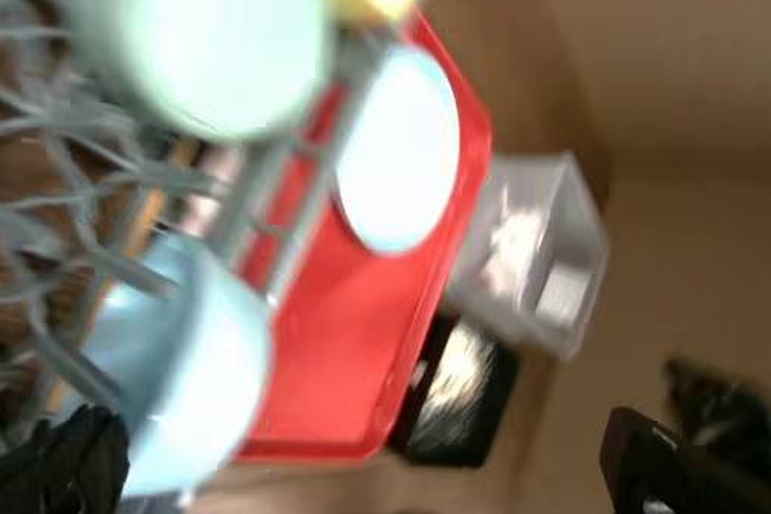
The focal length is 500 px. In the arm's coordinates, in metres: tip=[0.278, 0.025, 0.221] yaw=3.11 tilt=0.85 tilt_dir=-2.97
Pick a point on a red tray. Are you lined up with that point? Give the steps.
Red tray: pixel (358, 308)
Spot straight below the gripper: (9, 224)
Error right in the image: about 0.267 m
Error up in the image: about -0.131 m
Image right, in the arm's axes = (cos(yaw), sin(yaw)) = (cos(3.11), sin(3.11)) = (-1.000, 0.032)
Image up, in the arm's axes = (-sin(yaw), cos(yaw)) = (-0.032, -1.000)
Move = error right * image right + error up * image up = 0.267 * (-1.000, 0.032) + (-0.131) * (-0.032, -1.000) = (-0.263, 0.140) m
Goal = tip + move = (0.278, 0.025) + (-0.263, 0.140) = (0.015, 0.165) m
Length of the move = sqrt((-0.263)^2 + 0.140^2) = 0.298 m
Lined up (within 0.02 m)? 0.298 >= 0.02, so no
